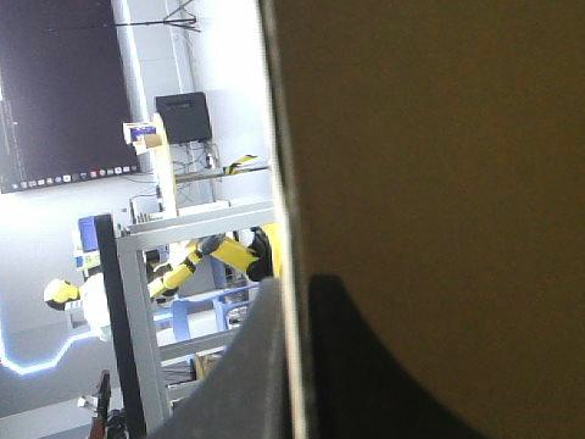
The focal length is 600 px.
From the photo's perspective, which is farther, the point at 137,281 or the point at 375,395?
the point at 137,281

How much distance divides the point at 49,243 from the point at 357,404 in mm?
5114

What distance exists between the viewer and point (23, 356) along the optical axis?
4.886 metres

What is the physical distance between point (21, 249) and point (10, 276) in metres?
0.220

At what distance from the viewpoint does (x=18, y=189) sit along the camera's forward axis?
15.298ft

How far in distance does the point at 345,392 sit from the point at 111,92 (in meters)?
5.024

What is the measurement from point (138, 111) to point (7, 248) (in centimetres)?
144.6

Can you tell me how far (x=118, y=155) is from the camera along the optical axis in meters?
4.841

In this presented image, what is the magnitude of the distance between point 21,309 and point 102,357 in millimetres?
746

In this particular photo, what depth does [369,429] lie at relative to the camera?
0.070 metres

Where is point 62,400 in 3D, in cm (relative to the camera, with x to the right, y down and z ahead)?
(-182.7, 143.0, 501.4)

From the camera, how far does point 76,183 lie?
4808mm

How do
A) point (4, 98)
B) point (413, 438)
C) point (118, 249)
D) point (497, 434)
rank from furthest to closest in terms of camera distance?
point (4, 98)
point (118, 249)
point (497, 434)
point (413, 438)

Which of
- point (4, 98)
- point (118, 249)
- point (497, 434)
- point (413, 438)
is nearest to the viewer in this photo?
point (413, 438)

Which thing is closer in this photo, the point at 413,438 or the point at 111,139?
the point at 413,438

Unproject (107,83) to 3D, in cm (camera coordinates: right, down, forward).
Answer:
(-147.3, -108.6, 475.7)

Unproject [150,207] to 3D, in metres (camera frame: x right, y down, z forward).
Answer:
(-1.166, -0.098, 4.978)

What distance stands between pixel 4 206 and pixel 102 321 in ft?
9.139

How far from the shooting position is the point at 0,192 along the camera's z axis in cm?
467.4

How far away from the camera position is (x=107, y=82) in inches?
187.25

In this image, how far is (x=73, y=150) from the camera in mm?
4716

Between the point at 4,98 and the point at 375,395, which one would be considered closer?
the point at 375,395

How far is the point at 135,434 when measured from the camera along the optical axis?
1.537 metres
